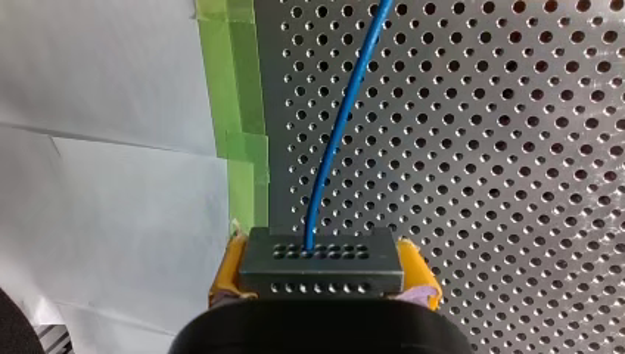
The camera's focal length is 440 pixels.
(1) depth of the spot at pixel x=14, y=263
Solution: 573 millimetres
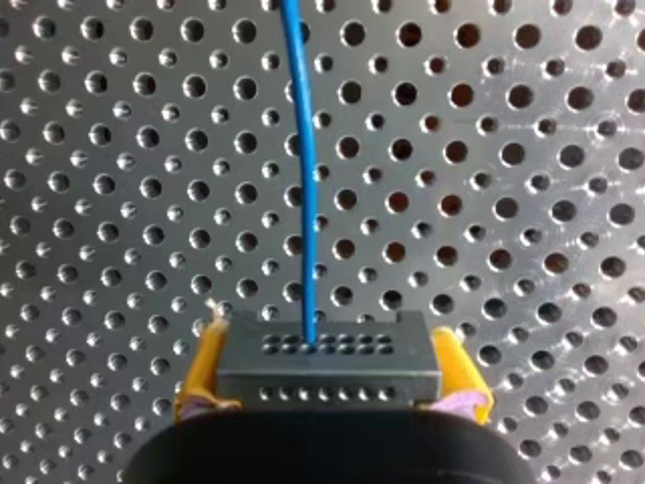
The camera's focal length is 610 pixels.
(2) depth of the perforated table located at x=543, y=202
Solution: 227 millimetres
